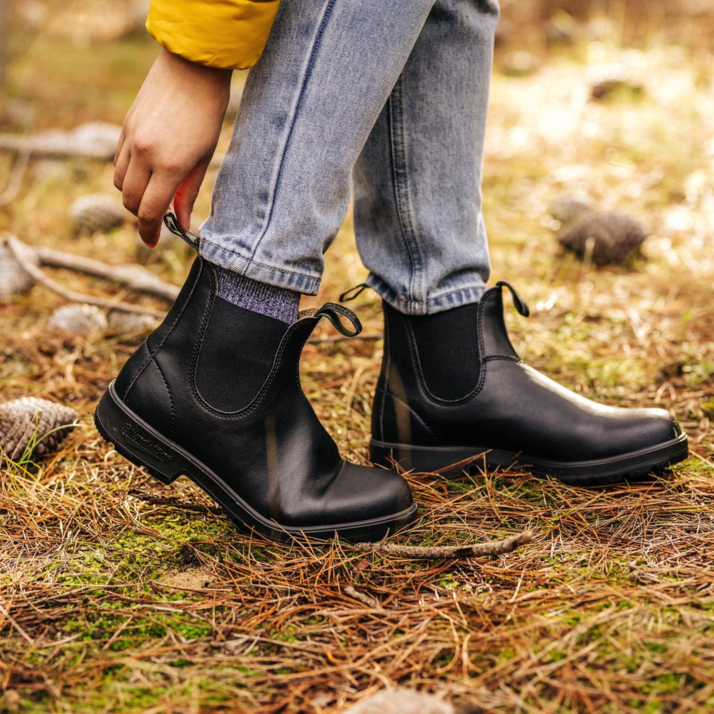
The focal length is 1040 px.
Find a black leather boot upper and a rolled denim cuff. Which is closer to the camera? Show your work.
Black leather boot upper: at (496, 397), depth ≈ 89.0 cm
Rolled denim cuff: at (258, 268), depth ≈ 77.1 cm
Comparison: 77.1 < 89.0
Answer: rolled denim cuff
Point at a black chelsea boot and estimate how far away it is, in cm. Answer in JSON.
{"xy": [242, 433], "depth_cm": 80.8}
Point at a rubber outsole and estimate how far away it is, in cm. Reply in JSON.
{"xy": [205, 479], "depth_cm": 81.8}
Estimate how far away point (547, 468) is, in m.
0.895
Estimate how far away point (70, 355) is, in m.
1.129
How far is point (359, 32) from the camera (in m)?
0.758
